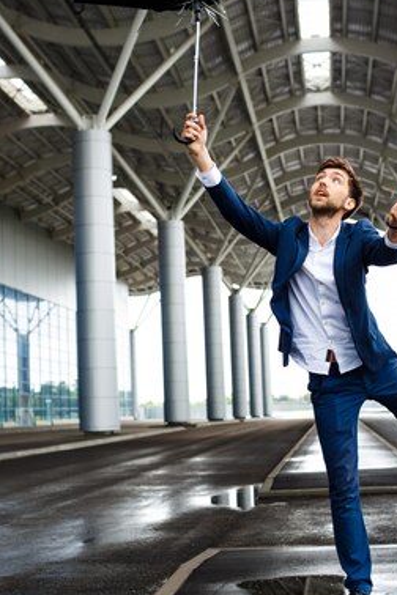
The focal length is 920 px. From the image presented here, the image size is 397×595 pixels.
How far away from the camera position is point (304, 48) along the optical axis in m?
37.2

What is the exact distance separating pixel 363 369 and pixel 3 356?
5217 cm

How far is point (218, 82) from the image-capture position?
38180 mm

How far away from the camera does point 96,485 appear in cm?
1276

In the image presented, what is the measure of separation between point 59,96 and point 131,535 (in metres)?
22.5

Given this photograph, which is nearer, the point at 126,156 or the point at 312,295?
the point at 312,295

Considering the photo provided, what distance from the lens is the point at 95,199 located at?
97.5ft

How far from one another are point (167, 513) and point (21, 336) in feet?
166

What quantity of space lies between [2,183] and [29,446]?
2781cm

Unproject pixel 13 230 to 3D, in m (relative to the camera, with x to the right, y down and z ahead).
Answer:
(-11.39, -4.12, 57.48)

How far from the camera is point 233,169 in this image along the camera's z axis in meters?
51.8

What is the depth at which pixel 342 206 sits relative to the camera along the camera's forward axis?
445 centimetres

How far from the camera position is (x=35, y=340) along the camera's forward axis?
60.6 m

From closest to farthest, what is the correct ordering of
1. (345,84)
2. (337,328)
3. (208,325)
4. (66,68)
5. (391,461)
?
1. (337,328)
2. (391,461)
3. (66,68)
4. (345,84)
5. (208,325)

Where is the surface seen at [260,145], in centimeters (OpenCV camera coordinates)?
(321, -781, 4743)

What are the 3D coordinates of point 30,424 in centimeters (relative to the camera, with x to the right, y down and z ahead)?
(-1041, 789, 5757)

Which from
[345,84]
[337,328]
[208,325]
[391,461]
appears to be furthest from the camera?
[208,325]

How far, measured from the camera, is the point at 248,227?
179 inches

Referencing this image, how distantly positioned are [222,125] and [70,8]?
56.2 ft

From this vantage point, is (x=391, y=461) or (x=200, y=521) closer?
(x=200, y=521)

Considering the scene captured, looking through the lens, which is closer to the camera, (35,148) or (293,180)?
(35,148)

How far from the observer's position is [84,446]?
25.4 metres

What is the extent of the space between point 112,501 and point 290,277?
22.0ft
